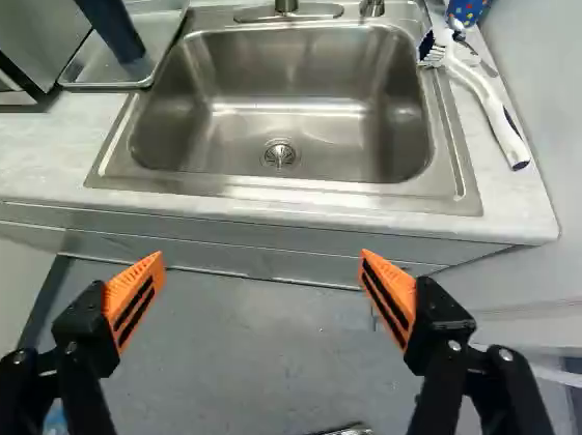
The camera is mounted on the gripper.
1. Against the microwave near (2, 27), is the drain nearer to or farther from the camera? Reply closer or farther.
farther
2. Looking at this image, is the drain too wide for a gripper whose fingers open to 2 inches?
yes
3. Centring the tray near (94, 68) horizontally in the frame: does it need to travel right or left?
right
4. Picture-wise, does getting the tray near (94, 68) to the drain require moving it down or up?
down
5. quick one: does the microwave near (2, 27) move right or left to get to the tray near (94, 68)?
right
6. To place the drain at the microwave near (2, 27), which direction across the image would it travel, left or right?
left
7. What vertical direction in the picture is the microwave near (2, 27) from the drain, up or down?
up
